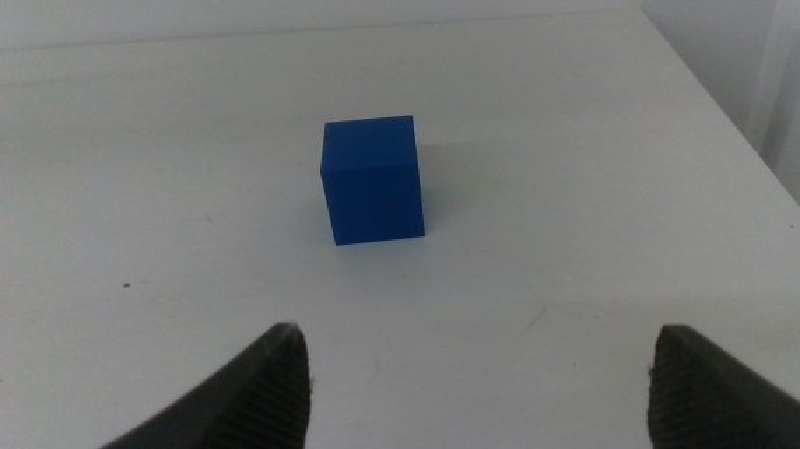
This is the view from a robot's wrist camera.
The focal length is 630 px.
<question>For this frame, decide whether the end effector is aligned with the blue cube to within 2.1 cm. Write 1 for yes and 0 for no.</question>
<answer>0</answer>
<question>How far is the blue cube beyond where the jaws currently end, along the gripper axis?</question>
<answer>Approx. 21.2 cm.</answer>
